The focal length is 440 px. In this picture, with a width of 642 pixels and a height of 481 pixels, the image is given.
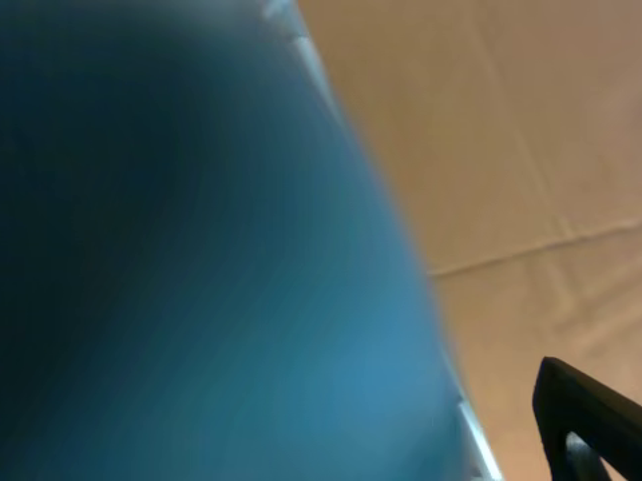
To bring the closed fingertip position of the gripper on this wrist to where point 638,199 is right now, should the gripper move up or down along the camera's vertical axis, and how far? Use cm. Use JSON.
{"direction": "up", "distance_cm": 6.5}

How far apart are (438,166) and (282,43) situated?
6.84 inches

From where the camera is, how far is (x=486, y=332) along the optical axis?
0.429 meters

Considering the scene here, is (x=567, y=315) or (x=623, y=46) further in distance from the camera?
(x=567, y=315)

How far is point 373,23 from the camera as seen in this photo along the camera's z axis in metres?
0.391

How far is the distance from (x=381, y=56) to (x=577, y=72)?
165 millimetres

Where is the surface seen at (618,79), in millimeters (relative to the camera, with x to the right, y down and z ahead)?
(211, -114, 296)

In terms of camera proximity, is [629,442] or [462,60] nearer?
[629,442]

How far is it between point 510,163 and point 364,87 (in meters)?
0.155

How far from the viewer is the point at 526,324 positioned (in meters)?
0.401

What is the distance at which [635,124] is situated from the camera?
299mm

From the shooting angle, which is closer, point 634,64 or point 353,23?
point 634,64

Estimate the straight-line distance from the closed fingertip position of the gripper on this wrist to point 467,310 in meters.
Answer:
0.369

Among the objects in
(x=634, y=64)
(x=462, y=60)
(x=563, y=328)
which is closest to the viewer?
(x=634, y=64)

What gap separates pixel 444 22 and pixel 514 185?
148mm

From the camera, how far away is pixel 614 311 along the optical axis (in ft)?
1.147

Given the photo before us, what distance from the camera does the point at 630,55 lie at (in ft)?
0.943

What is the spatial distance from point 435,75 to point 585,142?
0.134 metres

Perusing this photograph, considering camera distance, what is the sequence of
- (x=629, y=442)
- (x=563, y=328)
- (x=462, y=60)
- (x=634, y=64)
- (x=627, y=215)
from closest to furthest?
(x=629, y=442)
(x=634, y=64)
(x=627, y=215)
(x=462, y=60)
(x=563, y=328)

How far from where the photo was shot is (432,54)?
369mm

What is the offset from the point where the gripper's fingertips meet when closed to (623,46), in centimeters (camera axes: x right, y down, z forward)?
(20.6, -16.9, 19.4)

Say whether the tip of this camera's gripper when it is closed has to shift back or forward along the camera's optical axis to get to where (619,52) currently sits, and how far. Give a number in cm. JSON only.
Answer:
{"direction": "forward", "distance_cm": 19.6}

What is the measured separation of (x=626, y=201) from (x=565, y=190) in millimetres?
43

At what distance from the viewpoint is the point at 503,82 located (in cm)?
34.2

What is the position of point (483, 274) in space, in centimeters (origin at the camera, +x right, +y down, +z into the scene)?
(15.6, 3.3, 41.1)

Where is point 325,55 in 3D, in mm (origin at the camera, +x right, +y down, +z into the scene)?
(5, -184, 430)

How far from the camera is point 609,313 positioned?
13.90 inches
